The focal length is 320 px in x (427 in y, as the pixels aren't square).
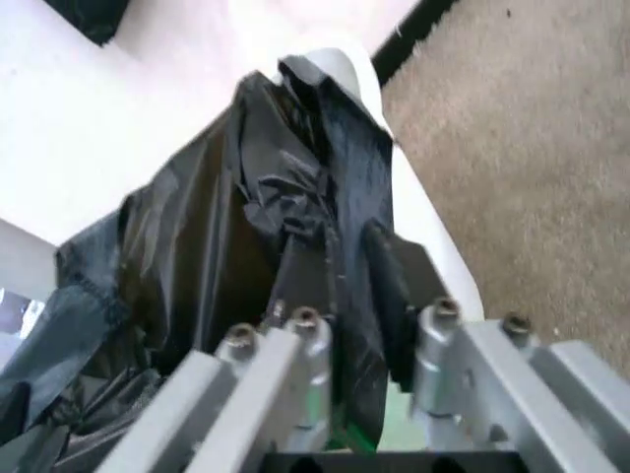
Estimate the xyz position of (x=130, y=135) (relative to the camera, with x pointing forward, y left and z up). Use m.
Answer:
(0.619, 0.353, 0.151)

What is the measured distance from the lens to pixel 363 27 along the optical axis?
0.56 m

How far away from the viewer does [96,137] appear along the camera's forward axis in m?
0.61

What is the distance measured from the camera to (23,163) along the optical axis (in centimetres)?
61.8

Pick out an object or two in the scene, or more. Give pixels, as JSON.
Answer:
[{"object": "bag", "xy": [294, 196]}]

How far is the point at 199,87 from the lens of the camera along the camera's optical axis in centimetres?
58.5

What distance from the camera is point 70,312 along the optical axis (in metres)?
0.22

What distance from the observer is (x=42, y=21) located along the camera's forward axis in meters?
0.49

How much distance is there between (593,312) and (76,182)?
844 millimetres

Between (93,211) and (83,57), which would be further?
(93,211)

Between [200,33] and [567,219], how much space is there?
55.6 centimetres

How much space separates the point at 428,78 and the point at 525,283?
12.21 inches

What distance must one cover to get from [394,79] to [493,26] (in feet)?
0.56

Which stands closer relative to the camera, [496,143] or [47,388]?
[47,388]

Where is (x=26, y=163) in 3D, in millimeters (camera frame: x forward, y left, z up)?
(619, 559, 111)

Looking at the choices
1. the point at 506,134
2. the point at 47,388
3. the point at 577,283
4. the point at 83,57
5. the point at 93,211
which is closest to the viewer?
the point at 47,388

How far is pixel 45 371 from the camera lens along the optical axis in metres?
0.21

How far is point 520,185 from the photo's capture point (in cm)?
36.7
